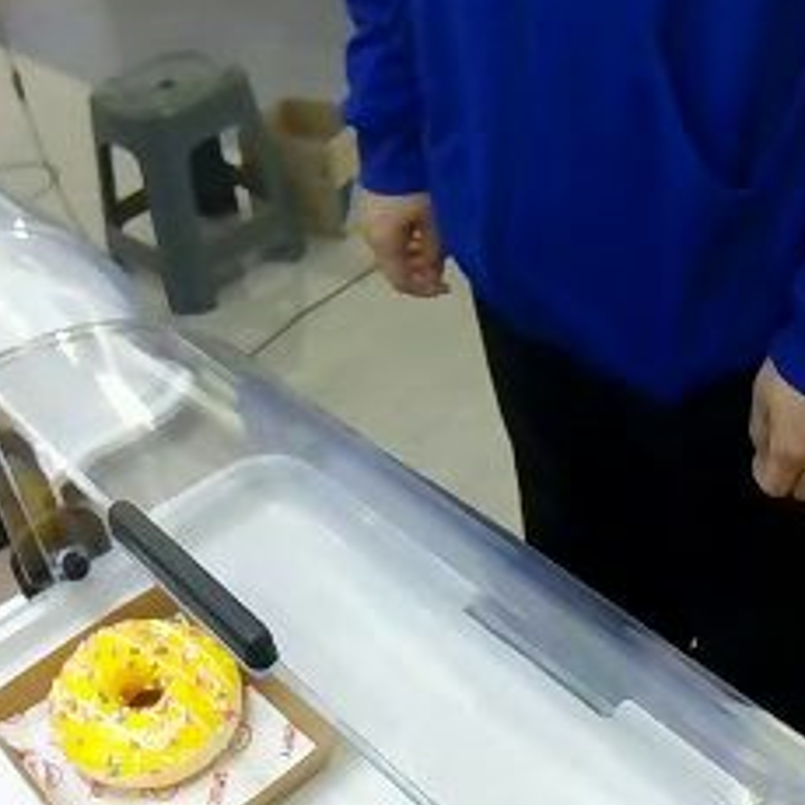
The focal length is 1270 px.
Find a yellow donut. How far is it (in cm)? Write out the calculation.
Position in the image: (148, 698)
Opposite edges: (50, 705), (243, 705)
Apparent size = 243 - 50 = 193 px
Real size ≈ 9.5 cm
Distance = focal length * real size / apparent size = 1270 * 9.5 / 193 = 62.5 cm
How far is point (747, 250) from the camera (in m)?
0.73
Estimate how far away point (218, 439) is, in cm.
59.5
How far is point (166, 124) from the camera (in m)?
2.45
